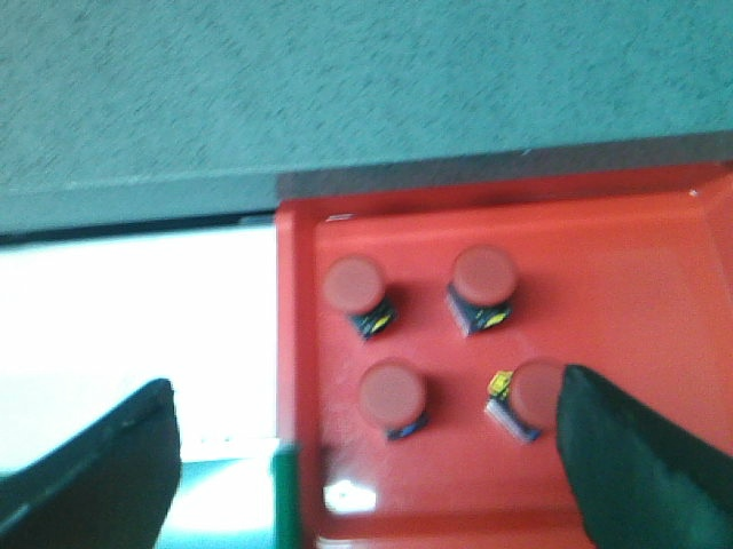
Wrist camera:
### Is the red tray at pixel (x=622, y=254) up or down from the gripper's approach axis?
down

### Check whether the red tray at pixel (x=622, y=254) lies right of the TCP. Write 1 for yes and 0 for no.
1

